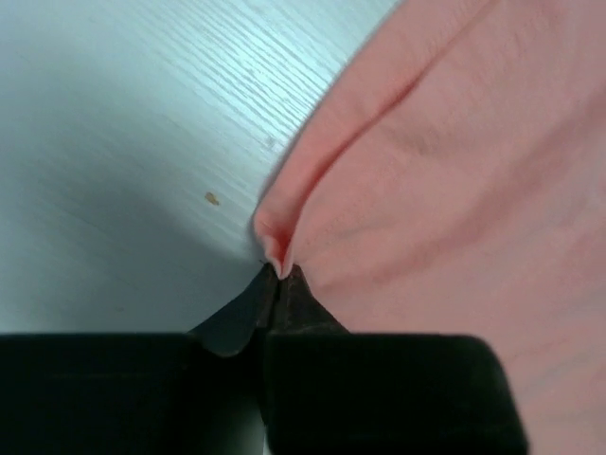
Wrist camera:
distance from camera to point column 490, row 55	14.5 cm
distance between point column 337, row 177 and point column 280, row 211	2.5 cm
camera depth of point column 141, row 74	12.1 cm
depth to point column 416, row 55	13.9 cm
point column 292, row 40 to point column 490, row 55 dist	7.9 cm
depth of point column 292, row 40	13.0 cm
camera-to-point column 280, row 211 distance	13.9 cm
